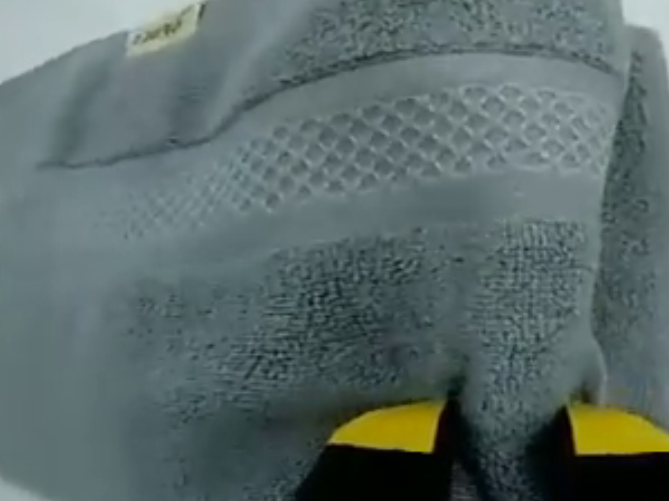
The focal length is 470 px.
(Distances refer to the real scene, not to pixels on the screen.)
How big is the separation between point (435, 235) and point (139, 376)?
101 mm

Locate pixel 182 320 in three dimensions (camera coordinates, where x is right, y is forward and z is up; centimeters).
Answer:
(-4.5, 13.1, -2.1)

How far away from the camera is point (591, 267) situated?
0.09 meters

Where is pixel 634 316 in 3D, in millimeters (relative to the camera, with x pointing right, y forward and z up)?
(73, 100, -19)

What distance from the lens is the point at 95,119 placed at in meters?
0.17

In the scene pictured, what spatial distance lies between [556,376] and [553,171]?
0.146 feet

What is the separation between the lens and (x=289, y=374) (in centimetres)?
11.7

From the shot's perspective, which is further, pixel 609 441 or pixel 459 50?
pixel 459 50

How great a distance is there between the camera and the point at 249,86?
0.417ft

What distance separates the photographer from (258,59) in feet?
0.41

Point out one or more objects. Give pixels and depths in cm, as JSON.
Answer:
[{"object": "towel", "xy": [318, 238], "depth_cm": 11.3}, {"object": "small tan sewn label", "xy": [164, 30], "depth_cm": 16.8}]

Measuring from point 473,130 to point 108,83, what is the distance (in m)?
0.15

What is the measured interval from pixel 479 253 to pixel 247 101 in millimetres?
77

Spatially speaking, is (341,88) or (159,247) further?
(159,247)

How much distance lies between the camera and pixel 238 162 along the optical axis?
12.7 cm

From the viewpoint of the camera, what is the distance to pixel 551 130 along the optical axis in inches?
3.58

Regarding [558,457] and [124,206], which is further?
[124,206]

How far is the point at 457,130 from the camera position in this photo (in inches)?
3.79
